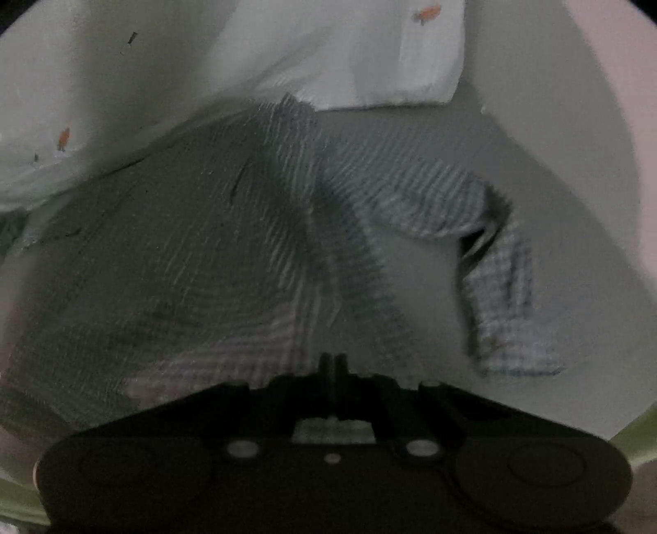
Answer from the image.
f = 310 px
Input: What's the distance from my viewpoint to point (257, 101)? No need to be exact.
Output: Its depth is about 22 inches.
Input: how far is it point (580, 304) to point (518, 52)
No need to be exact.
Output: I get 19 inches.
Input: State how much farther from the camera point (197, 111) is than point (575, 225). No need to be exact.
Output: Point (197, 111) is 6 inches farther back.
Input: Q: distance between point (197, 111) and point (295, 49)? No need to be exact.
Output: About 10 inches apart.
